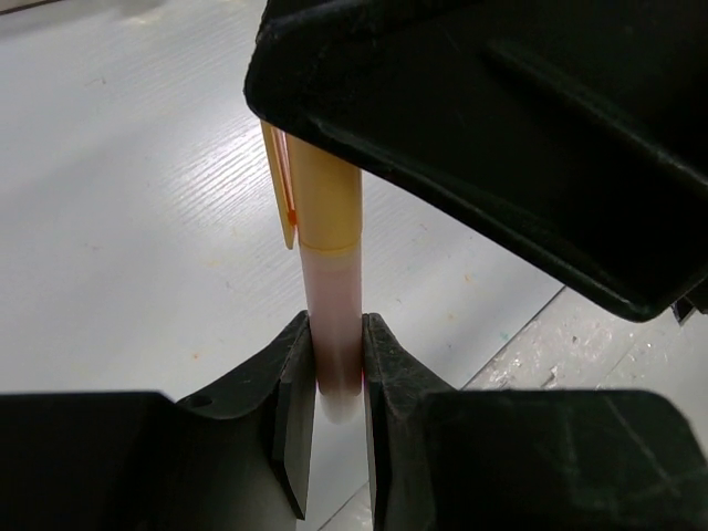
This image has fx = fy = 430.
- Looking at this photo, what's the depth of the surface at (164, 21)?
1. 34.9 centimeters
2. 151.5 centimeters
3. 72.7 centimeters
- 1.
- Estimate the distance between the camera and the surface at (228, 170).
1. 34.7 centimeters
2. 76.0 centimeters
- 1.
- Tell me how far into the scene the surface at (194, 194) sits, measured from the camera.
1. 33.8 centimeters
2. 53.4 centimeters
- 1.
